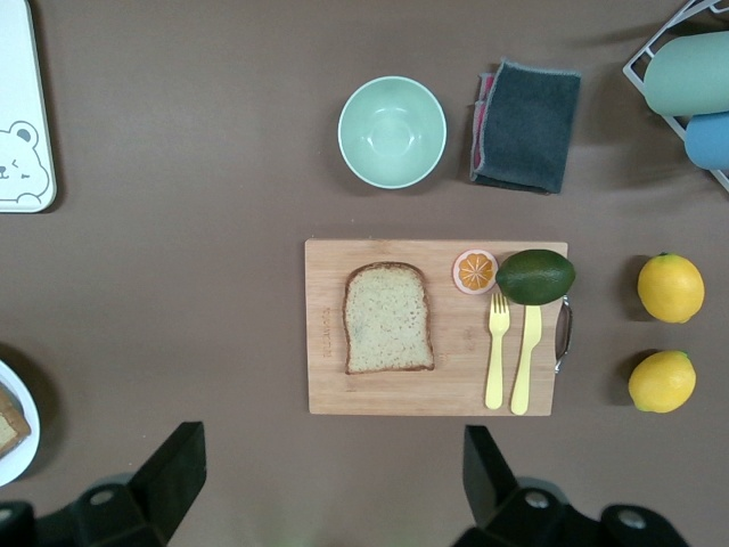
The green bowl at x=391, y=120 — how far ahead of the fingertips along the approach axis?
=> approximately 15.1 in
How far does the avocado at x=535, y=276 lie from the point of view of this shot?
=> approximately 19.6 in
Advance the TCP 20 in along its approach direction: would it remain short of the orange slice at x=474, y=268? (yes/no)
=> no
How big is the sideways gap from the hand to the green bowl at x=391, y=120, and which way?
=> 1.7 in to the right
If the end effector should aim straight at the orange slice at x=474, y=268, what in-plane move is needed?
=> 5.8 in to the right; 0.9 in up
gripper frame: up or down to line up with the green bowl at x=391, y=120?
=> up
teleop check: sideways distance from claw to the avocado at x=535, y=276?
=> 8.0 in to the right
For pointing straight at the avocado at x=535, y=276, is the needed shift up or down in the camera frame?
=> up
